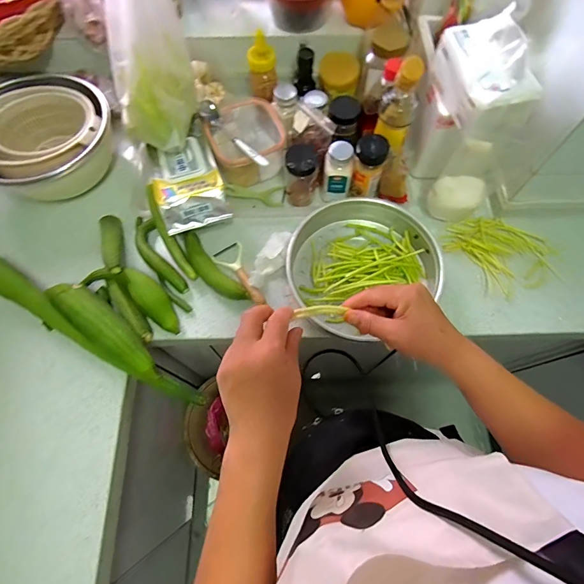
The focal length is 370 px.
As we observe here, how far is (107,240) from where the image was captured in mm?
641

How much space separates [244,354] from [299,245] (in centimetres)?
41.0

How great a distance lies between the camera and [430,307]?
36.3 centimetres

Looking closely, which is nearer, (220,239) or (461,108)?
(461,108)

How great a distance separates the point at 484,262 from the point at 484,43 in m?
0.34

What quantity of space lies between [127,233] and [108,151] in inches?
6.10

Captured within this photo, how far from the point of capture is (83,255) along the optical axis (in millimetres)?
697

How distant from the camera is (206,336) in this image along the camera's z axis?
2.039 ft

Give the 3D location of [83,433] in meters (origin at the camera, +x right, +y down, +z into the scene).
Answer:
(-0.317, 0.215, 0.559)

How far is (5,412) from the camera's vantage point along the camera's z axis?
587 millimetres

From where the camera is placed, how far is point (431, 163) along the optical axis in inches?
27.62

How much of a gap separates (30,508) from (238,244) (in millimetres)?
512

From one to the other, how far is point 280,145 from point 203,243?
0.769 feet

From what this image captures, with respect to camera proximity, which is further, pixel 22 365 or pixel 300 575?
pixel 22 365

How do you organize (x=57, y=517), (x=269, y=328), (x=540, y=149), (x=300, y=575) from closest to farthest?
1. (x=300, y=575)
2. (x=269, y=328)
3. (x=57, y=517)
4. (x=540, y=149)

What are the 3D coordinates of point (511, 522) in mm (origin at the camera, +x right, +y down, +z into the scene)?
(132, 139, 221)

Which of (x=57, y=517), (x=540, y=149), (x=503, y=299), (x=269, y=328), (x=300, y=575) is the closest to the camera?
(x=300, y=575)

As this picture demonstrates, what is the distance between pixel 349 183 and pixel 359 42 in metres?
0.30

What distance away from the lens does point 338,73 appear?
746mm

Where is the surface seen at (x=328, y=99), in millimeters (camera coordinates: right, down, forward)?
(70, -365, 698)

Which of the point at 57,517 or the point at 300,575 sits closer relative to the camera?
the point at 300,575

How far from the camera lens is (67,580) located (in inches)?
19.50

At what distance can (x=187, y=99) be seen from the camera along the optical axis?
63.1 cm
